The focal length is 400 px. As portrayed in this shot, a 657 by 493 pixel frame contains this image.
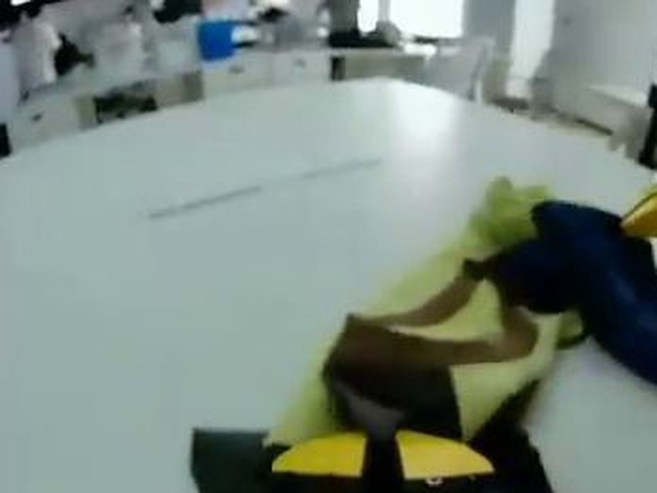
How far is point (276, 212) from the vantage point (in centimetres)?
38.6

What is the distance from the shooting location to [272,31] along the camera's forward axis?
4.109m

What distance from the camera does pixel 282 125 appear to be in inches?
26.19

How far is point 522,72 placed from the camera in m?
3.560

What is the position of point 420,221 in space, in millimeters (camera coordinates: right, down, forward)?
(83, -23, 359)

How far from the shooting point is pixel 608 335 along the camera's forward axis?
0.203 metres

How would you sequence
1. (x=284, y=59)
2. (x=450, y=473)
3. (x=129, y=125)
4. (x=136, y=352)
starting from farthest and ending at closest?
(x=284, y=59) → (x=129, y=125) → (x=136, y=352) → (x=450, y=473)

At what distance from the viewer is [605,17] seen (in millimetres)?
3102

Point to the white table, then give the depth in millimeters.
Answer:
[42, 310], 264 millimeters

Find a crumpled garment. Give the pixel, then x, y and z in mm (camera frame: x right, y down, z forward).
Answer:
(461,325), at (73, 43, 209)

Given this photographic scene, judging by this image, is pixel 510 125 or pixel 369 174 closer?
pixel 369 174

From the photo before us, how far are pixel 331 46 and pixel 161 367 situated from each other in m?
2.769

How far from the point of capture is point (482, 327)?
20.3 cm

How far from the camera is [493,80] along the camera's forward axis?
3.177 m

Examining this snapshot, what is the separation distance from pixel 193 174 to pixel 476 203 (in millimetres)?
339

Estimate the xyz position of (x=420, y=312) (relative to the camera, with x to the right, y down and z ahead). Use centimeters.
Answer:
(5.3, 3.8, 22.7)

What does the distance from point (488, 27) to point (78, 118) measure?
3.932 m

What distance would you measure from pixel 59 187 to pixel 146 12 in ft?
19.276

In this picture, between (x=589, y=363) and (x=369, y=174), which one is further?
(x=369, y=174)
